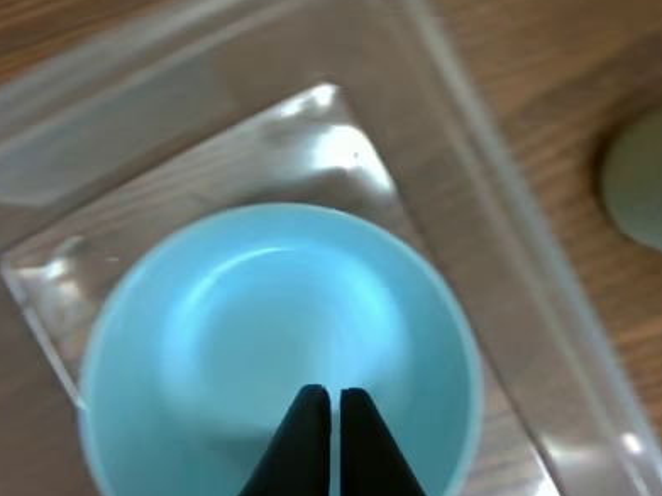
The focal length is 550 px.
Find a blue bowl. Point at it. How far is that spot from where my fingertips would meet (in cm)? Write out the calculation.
Where the fingertips would meet: at (331, 409), depth ≈ 9.5 cm
Blue bowl: at (280, 298), depth ≈ 21.3 cm
Ahead = object depth - fingertip depth = 21.3 - 9.5 = 11.8 cm
Right of the fingertips ≈ -2.1 cm
Down from the fingertips ≈ -0.1 cm
Total distance = sqrt(ahead^2 + right^2 + down^2) = sqrt(11.8^2 + (-2.1)^2 + (-0.1)^2) = 12.0 cm
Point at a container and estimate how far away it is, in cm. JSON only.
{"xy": [285, 92], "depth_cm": 23.2}
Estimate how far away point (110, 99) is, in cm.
22.8
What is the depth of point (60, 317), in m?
0.23
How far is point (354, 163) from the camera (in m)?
0.23
